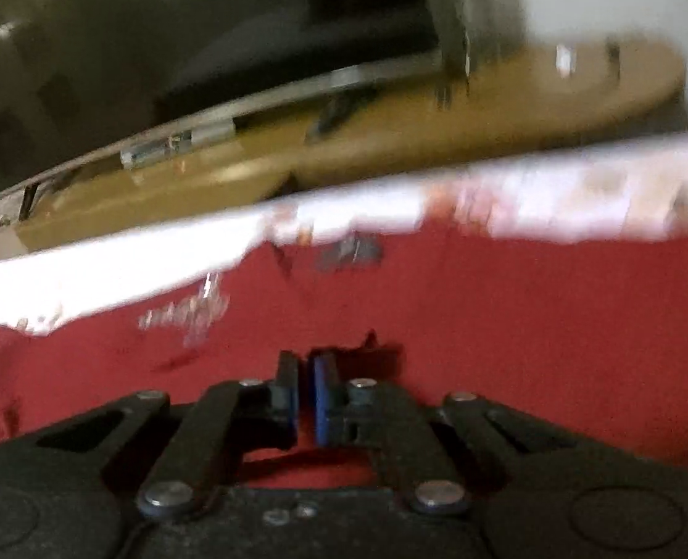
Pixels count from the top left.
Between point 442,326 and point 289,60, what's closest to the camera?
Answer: Point 442,326
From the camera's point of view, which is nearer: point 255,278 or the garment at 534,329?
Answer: The garment at 534,329
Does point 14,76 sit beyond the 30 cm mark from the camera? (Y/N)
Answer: Y
